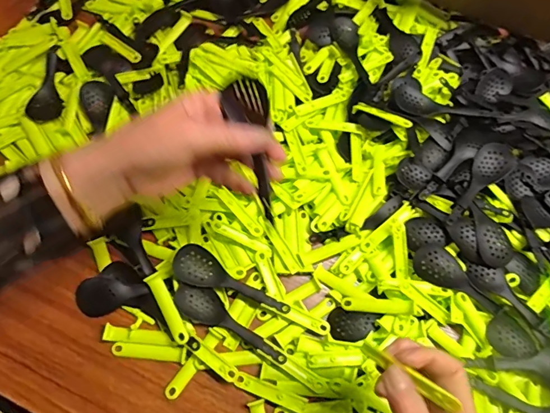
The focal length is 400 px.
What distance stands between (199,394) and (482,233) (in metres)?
0.338

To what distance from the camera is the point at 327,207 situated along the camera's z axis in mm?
466

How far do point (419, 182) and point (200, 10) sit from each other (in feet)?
1.324

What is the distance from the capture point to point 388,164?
48.5 centimetres

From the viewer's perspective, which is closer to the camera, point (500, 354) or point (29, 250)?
point (29, 250)

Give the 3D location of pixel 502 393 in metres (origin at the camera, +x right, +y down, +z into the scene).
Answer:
(0.228, 0.187, 0.401)

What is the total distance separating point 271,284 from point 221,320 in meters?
0.064

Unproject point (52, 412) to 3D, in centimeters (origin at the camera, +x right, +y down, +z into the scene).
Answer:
(-21.7, 20.1, 39.1)

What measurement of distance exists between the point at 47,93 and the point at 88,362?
1.101 feet

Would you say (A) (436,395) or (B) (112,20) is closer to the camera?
(A) (436,395)

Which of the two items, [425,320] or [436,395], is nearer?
[436,395]

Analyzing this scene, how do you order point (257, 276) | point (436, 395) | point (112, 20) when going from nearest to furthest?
point (436, 395) → point (257, 276) → point (112, 20)

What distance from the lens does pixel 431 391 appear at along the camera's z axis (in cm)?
28.5

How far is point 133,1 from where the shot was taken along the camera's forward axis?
1.910ft

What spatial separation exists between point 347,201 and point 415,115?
14.2 cm

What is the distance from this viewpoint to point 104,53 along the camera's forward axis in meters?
0.541

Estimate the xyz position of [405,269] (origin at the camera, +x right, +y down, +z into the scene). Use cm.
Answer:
(14.5, 7.0, 44.4)

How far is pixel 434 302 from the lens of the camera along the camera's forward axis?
43.1 centimetres

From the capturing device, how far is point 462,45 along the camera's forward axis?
0.563 metres

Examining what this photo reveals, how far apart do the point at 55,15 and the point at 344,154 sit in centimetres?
44.9

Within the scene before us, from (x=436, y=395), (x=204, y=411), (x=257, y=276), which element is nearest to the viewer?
(x=436, y=395)

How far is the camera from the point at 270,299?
1.385 feet

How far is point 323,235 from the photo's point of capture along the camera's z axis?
45.9cm
